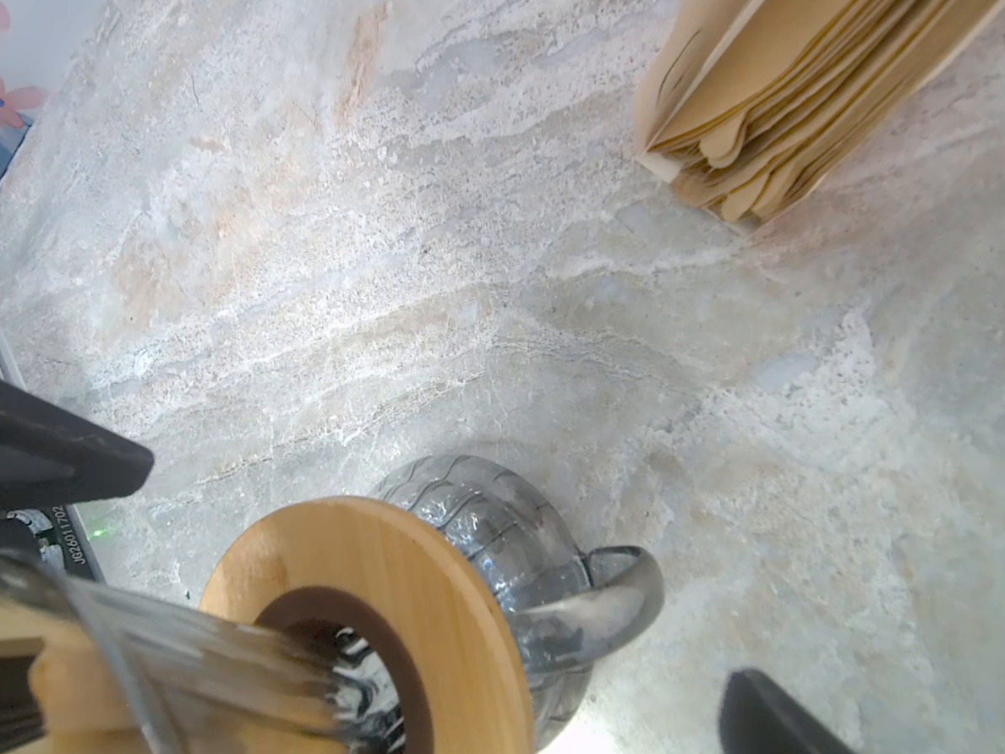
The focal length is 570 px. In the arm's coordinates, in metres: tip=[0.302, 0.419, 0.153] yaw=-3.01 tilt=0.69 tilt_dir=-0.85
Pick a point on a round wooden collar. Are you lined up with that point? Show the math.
Round wooden collar: pixel (339, 551)
Spot straight below the gripper: (516, 634)
Gap right in the image ≈ -0.045 m
Gap up in the image ≈ 0.014 m
Image right, in the arm's axes = (cos(yaw), sin(yaw)) = (cos(-3.01), sin(-3.01)) = (-0.991, -0.131)
Image up, in the arm's axes = (-sin(yaw), cos(yaw)) = (0.131, -0.991)
Move = gap right × image right + gap up × image up = -0.045 × (-0.991, -0.131) + 0.014 × (0.131, -0.991) = (0.046, -0.008) m
New position = tip + move = (0.302, 0.419) + (0.046, -0.008) = (0.348, 0.411) m
Distance to move = √(0.046² + (-0.008)²) = 0.047 m
Lined up (within 0.02 m)? 0.047 ≥ 0.02, so no
